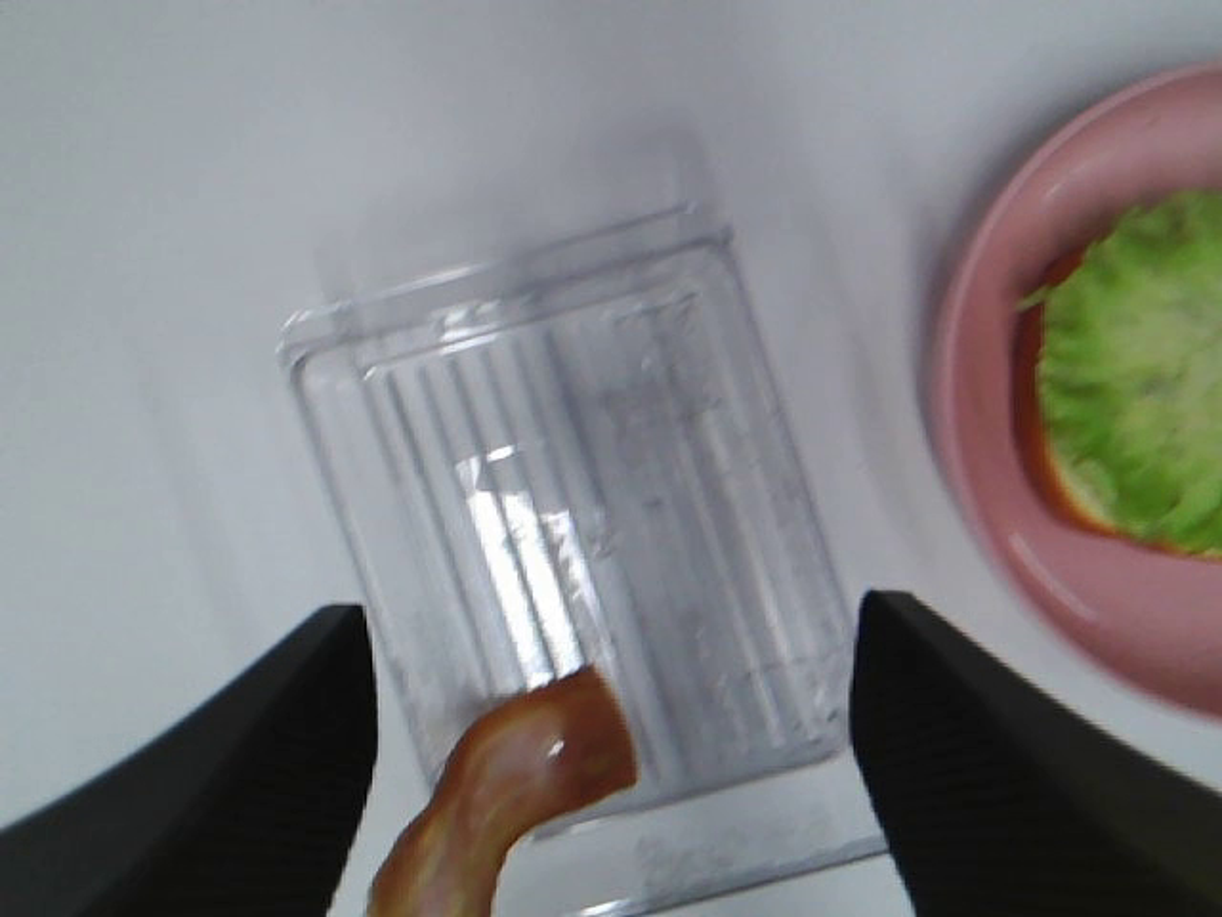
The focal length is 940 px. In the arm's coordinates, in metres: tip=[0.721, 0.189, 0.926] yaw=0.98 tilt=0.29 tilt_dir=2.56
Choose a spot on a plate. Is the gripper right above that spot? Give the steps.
Plate: pixel (1138, 606)
Where the gripper would land: (596, 470)
Gap right in the image ≈ 0.179 m
Gap up in the image ≈ -0.040 m
Image right, in the arm's axes = (cos(yaw), sin(yaw)) = (cos(0.98), sin(0.98)) = (0.557, 0.830)
Image up, in the arm's axes = (-sin(yaw), cos(yaw)) = (-0.830, 0.557)
Move = gap right · image right + gap up · image up = 0.179 · (0.557, 0.830) + (-0.040) · (-0.830, 0.557) = (0.133, 0.126) m
Goal = tip + move = (0.721, 0.189) + (0.133, 0.126) = (0.854, 0.315) m
Length of the move = √(0.133² + 0.126²) = 0.183 m
Lined up (within 0.02 m)? 0.183 ≥ 0.02, so no
